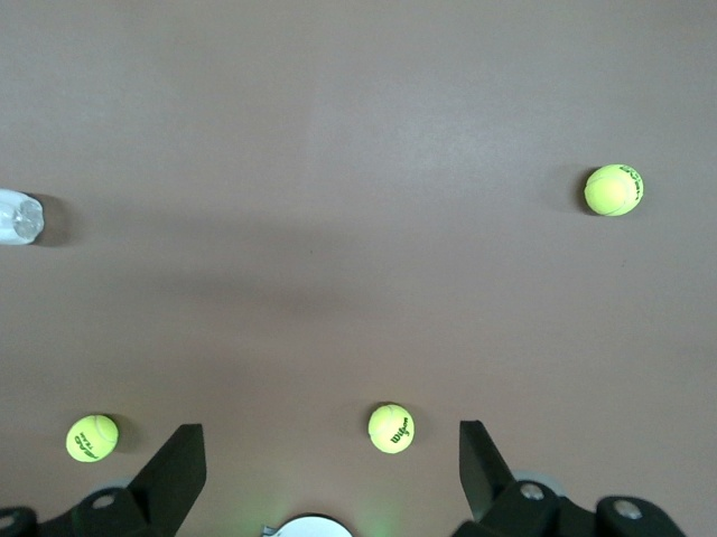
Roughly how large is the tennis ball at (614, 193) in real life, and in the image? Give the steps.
Actual span ≈ 6.4 cm
Endpoints: (614, 165), (614, 215)
Apparent span = 215 - 165 = 50 px
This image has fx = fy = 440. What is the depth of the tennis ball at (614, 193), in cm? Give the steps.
Distance from the camera = focal length * actual span / apparent span = 440 * 6.4 / 50 = 56.3 cm
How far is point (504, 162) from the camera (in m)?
0.598
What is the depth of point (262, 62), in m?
0.579
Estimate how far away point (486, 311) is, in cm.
64.4
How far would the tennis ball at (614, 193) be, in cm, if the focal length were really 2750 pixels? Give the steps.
Distance from the camera = focal length * actual span / apparent span = 2750 * 6.4 / 50 = 352.0 cm
